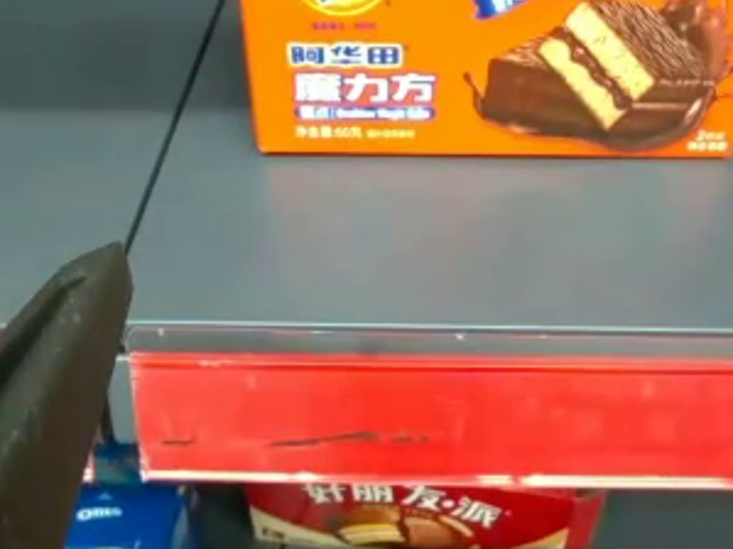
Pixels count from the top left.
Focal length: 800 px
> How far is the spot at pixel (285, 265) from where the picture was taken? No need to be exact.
~10 inches
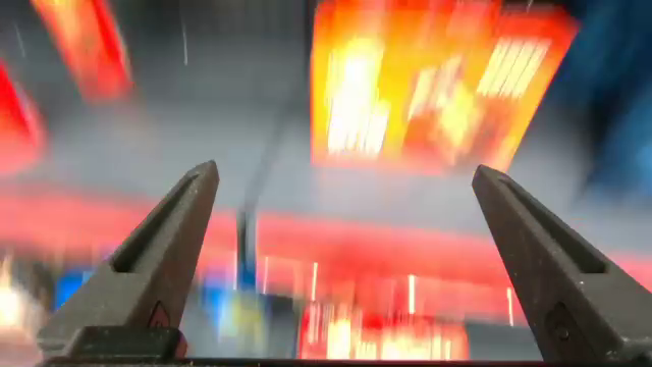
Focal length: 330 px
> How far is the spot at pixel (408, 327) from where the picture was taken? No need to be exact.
~19 inches
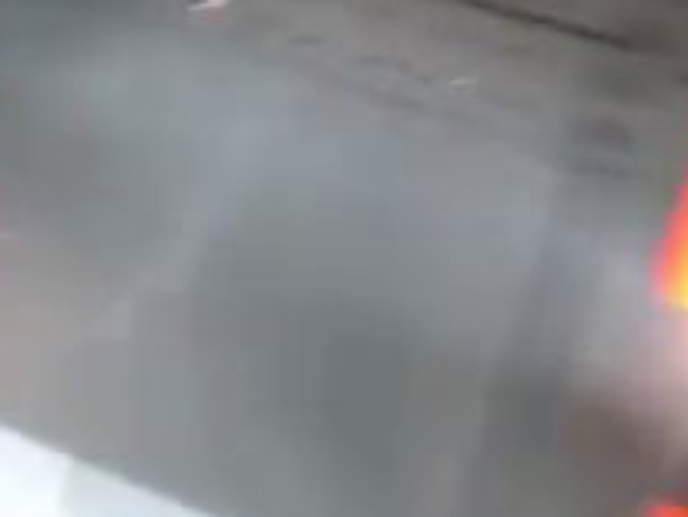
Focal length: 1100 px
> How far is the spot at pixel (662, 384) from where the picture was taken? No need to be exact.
~15 inches
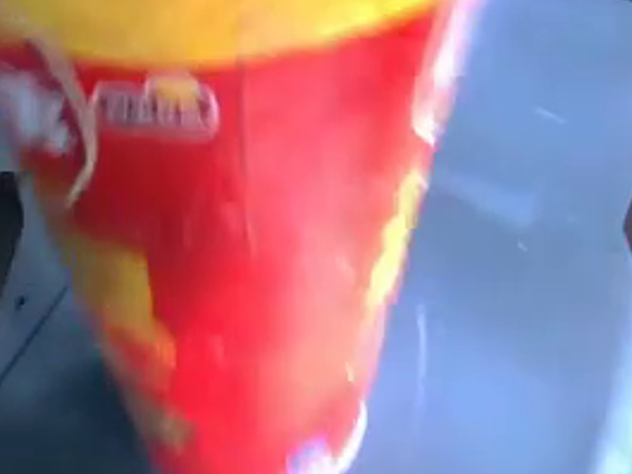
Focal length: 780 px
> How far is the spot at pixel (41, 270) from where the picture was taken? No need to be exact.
~9 inches
